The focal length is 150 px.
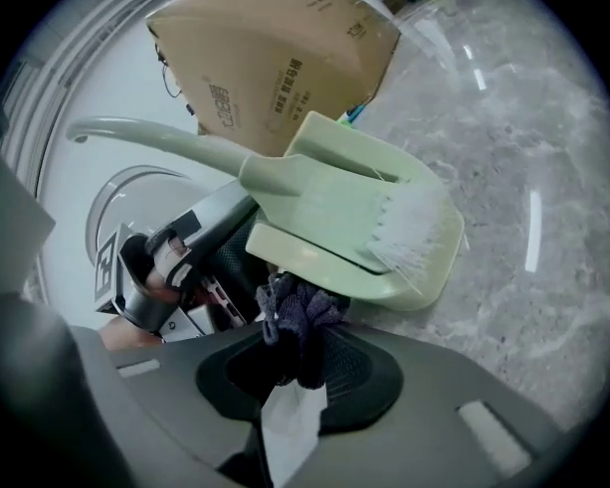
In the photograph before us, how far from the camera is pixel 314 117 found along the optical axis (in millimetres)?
73

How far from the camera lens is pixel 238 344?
6.2 cm

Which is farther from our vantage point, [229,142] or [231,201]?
[229,142]

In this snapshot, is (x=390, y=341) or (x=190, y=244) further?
(x=190, y=244)

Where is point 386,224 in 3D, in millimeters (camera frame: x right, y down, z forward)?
(36, -9, 62)

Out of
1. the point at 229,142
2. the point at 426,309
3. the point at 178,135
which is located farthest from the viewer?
the point at 229,142

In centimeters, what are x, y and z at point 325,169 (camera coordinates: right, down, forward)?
(1.3, -4.7, 8.8)

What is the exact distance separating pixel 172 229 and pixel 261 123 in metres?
0.66

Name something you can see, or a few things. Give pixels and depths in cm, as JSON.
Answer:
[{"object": "bunched dark purple cloth", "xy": [304, 319], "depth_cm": 8.8}, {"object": "pale green toilet brush", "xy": [352, 215], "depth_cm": 8.1}]

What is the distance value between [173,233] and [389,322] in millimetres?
170

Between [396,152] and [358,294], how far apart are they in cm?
8.2

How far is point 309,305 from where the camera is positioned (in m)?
0.09

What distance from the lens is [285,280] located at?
9.8 cm

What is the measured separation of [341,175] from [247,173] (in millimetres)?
55

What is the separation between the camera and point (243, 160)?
0.239 ft

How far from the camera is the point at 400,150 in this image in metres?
0.07

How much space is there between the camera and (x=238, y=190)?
103mm

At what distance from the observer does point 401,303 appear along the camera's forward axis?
0.240ft
